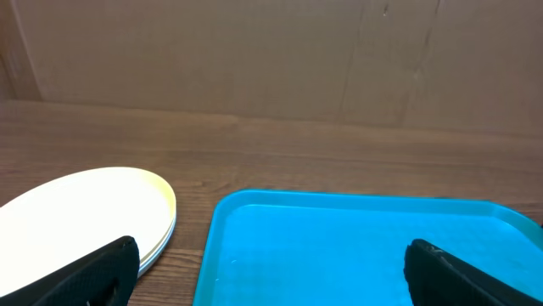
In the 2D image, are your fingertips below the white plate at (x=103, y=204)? yes
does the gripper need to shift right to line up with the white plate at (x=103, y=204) no
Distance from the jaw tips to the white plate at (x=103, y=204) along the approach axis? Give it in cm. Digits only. 20.0
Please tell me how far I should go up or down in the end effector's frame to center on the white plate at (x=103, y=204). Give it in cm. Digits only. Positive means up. -12.9
